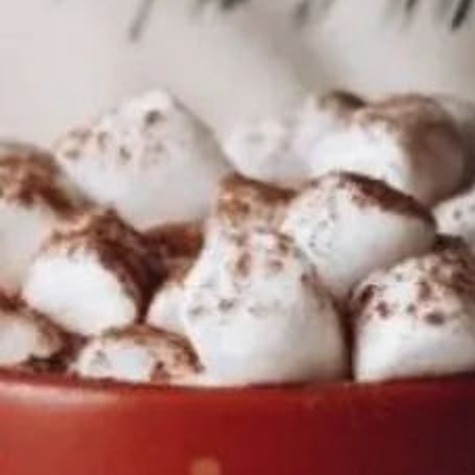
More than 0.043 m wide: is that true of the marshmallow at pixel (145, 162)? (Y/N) N.
